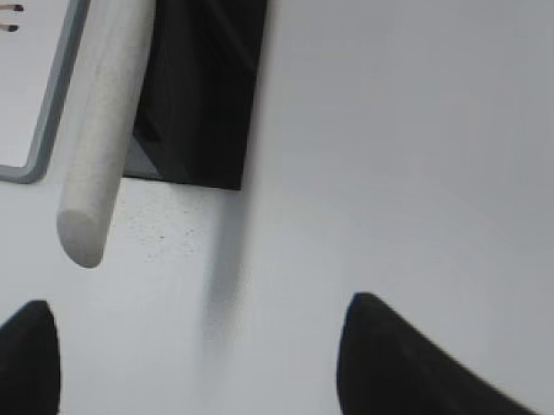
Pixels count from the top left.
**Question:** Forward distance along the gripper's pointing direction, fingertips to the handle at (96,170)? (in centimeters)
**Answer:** 12.0 centimeters

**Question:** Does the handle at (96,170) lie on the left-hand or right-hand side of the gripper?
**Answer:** Left

